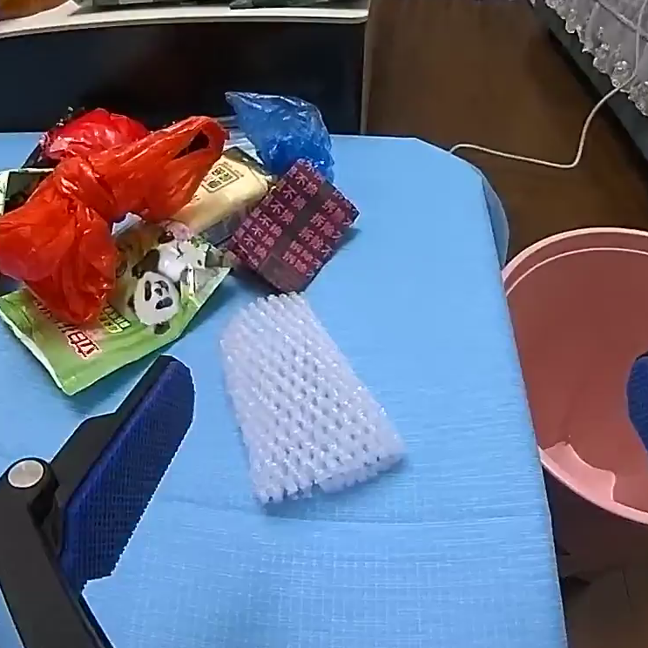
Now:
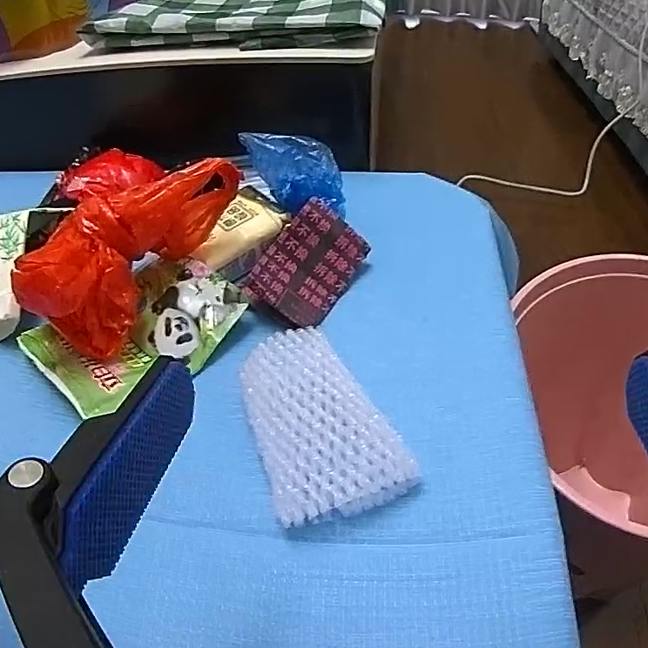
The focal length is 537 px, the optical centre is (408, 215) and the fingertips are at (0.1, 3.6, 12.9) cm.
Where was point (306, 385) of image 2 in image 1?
[287, 354]
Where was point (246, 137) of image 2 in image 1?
[232, 96]
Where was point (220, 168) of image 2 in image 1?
[205, 127]
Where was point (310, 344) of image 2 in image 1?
[292, 311]
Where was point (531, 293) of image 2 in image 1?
[522, 265]
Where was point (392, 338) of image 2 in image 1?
[379, 306]
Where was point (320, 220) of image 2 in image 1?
[306, 183]
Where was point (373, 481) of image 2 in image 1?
[355, 456]
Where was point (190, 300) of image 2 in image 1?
[171, 264]
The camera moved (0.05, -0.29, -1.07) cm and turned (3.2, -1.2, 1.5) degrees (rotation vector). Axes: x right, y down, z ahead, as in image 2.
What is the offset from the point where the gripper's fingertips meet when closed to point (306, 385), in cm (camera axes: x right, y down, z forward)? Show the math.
Match in image 1: (287, 354)
Lens distortion: small
Without the rotation = (287, 354) rotated by (-3.2, 1.2, -1.5) degrees = (301, 389)
Parallax in x = 301 - 306 = -5 px, too small to triangulate
Estimated depth ≈ 22.6 cm
Right of the camera ≈ -4.5 cm
Down from the camera ≈ 7.5 cm
Offset = (right, down, depth) - fingertips = (-4.5, 7.5, 22.6) - (0.1, 3.6, 12.9) = (-4.6, 3.9, 9.7) cm
If I closed now, would that point be between the fingertips? no
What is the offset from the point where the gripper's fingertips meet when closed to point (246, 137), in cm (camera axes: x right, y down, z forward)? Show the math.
Match in image 1: (232, 96)
Lens distortion: small
Without the rotation = (232, 96) rotated by (-3.2, 1.2, -1.5) degrees = (244, 132)
Parallax in y = 132 - 137 = -5 px, too small to triangulate
Estimated depth ≈ 33.8 cm
Right of the camera ≈ -10.6 cm
Down from the camera ≈ -5.1 cm
Offset = (right, down, depth) - fingertips = (-10.6, -5.1, 33.8) - (0.1, 3.6, 12.9) = (-10.7, -8.7, 20.9) cm
If I closed now, would that point be between the fingertips? no
